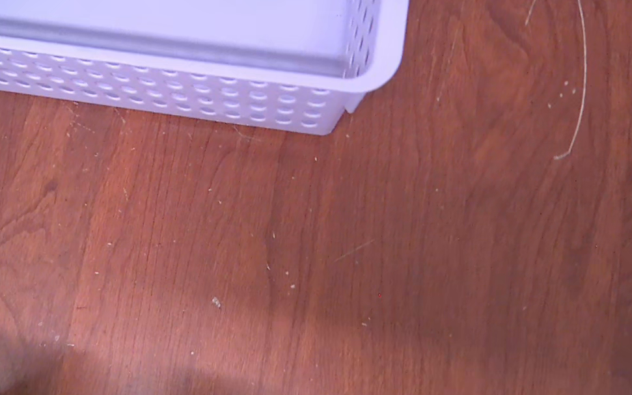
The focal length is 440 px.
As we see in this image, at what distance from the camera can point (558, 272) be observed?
281 mm

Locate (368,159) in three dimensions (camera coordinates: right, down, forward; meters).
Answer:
(0.028, -0.021, 0.280)

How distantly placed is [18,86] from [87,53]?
9.2 centimetres

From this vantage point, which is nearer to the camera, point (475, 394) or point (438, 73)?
point (475, 394)

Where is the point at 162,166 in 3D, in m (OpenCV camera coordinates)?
(-0.097, -0.018, 0.262)

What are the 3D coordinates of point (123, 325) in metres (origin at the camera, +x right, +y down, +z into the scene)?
(-0.114, 0.071, 0.239)

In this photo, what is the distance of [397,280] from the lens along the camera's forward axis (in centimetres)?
26.8

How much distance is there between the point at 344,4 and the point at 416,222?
0.14 metres

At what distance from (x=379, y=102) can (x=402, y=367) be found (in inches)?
5.79

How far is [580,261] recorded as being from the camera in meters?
0.28

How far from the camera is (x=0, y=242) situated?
0.24 meters

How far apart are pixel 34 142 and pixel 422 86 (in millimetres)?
246

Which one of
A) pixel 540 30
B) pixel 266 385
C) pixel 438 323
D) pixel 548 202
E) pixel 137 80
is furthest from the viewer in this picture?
pixel 540 30

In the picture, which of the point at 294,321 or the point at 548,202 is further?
the point at 548,202

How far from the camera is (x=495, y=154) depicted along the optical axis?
0.29 m

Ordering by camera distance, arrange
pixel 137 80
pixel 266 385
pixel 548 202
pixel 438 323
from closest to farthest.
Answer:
pixel 137 80 < pixel 266 385 < pixel 438 323 < pixel 548 202

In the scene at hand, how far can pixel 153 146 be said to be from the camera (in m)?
0.26

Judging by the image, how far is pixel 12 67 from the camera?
21.5 cm

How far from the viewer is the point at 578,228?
28.8 cm

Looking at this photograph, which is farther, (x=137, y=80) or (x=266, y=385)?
(x=266, y=385)

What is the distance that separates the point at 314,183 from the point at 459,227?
87 millimetres

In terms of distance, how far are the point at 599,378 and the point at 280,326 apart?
17.3cm

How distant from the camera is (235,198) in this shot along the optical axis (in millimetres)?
264
